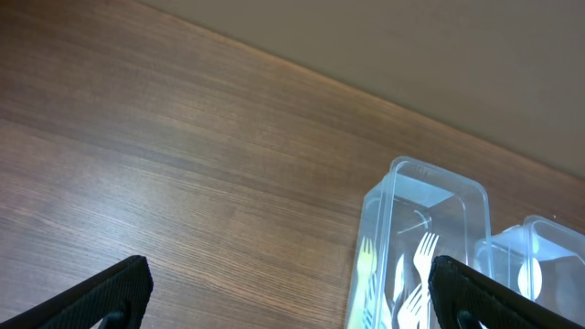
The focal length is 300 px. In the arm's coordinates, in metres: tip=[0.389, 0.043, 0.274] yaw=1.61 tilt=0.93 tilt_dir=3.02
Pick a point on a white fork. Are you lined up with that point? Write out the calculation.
White fork: at (425, 250)
Going straight down, the gripper lands at: (238, 298)
Error right in the picture ≈ 0.260 m
Error up in the picture ≈ 0.068 m
Picture right, in the arm's axes = (cos(yaw), sin(yaw)) = (cos(1.61), sin(1.61)) = (-0.039, 0.999)
Picture up, in the arm's axes = (-sin(yaw), cos(yaw)) = (-0.999, -0.039)
Move = error right · picture right + error up · picture up = 0.260 · (-0.039, 0.999) + 0.068 · (-0.999, -0.039) = (-0.078, 0.257) m
Target = tip + move = (0.389, 0.043) + (-0.078, 0.257) = (0.311, 0.300) m
Length of the move = √((-0.078)² + 0.257²) = 0.269 m
Lined up (within 0.02 m)? 0.269 ≥ 0.02, so no
